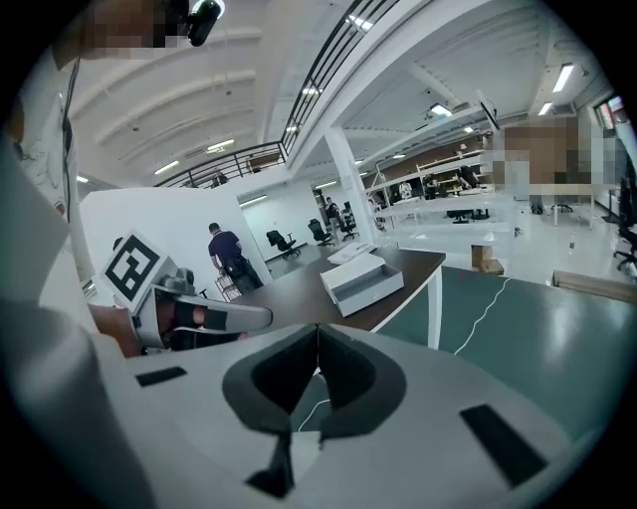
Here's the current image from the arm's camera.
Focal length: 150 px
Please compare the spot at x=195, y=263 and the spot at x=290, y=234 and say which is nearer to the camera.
When the spot at x=195, y=263 and the spot at x=290, y=234 are compared by distance to the camera, the closer is the spot at x=195, y=263.
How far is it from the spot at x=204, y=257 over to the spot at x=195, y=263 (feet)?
distance from the spot at x=204, y=257 to the spot at x=195, y=263 is roughly 0.6 ft
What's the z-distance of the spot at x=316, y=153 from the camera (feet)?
The range from the camera to the spot at x=316, y=153 is 10.3 ft.
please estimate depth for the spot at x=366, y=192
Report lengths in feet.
The camera depth at the spot at x=366, y=192 is 7.8 ft.
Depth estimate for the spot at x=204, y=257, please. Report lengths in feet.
The photo places the spot at x=204, y=257 at a depth of 7.5 ft.
